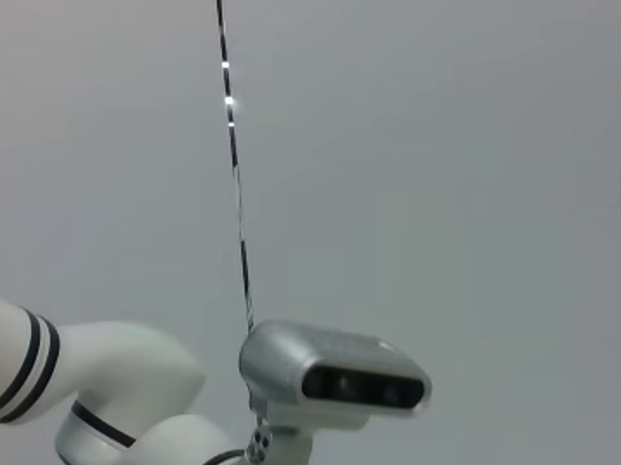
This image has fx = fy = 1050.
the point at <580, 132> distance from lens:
35 in
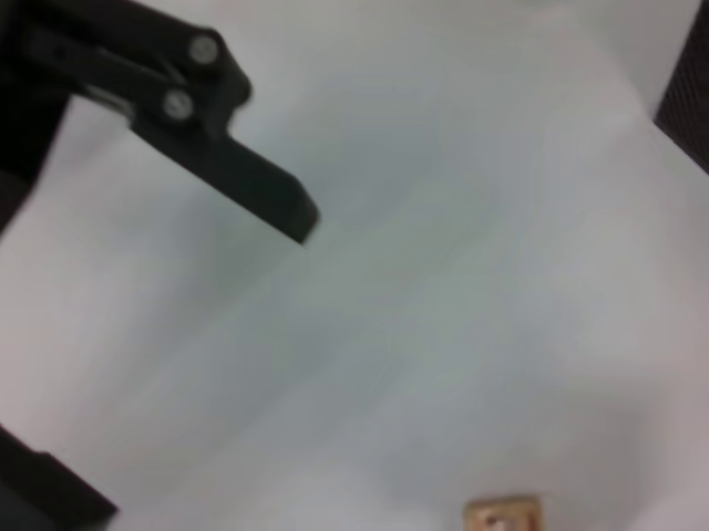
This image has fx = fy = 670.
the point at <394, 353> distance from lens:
8 in
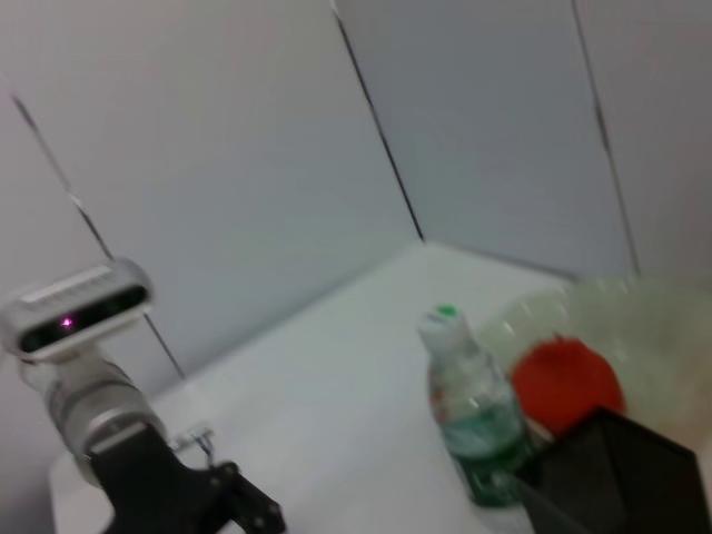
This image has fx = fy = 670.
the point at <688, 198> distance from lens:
22 in
